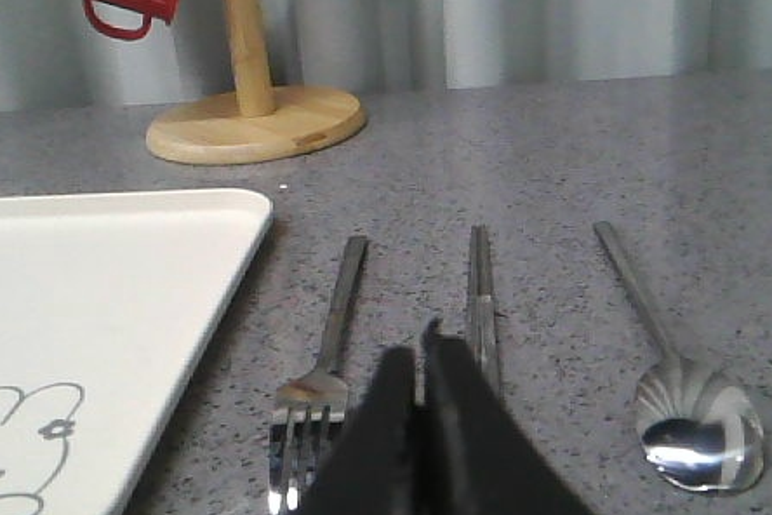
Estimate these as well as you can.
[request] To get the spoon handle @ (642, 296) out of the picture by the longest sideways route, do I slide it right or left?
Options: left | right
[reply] left
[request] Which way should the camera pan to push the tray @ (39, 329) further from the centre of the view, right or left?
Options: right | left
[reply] right
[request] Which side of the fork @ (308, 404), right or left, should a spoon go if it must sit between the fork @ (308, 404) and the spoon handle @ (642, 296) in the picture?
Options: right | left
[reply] right
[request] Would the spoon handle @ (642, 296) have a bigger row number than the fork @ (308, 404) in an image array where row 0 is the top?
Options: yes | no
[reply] no
